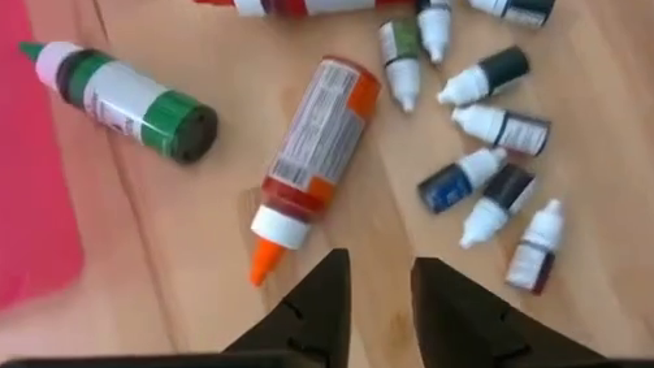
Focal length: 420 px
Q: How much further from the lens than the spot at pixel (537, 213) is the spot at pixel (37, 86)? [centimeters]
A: 5.8cm
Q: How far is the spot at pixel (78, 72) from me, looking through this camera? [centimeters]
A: 22.1cm
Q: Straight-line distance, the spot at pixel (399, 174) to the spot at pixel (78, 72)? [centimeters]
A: 17.4cm
